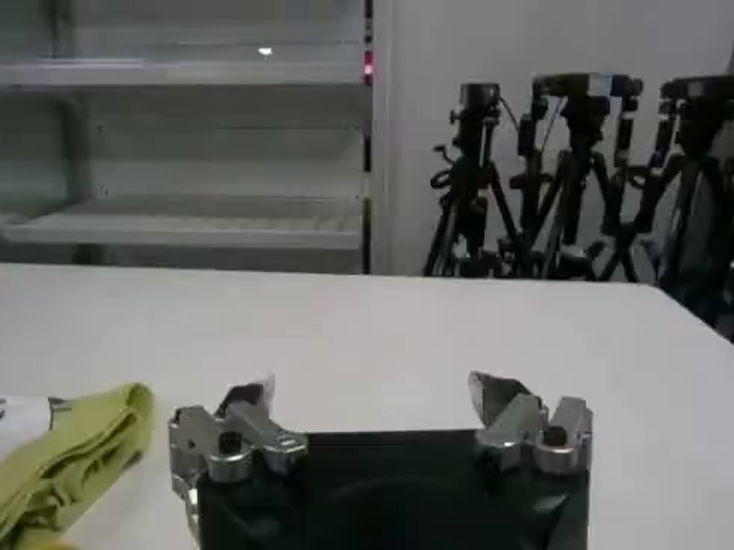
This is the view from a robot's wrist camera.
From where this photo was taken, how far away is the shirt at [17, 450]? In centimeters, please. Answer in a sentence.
The estimated depth of the shirt at [17, 450] from the camera is 33 cm.
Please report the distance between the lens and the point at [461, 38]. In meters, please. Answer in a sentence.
The point at [461, 38] lies at roughly 1.47 m from the camera.
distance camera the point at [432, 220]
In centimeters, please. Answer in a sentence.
The point at [432, 220] sits 160 cm from the camera.
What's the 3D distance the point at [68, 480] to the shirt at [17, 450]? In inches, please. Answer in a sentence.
The distance of the point at [68, 480] from the shirt at [17, 450] is about 2 in.
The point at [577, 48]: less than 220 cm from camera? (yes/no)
Yes
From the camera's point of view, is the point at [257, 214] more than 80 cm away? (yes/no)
Yes
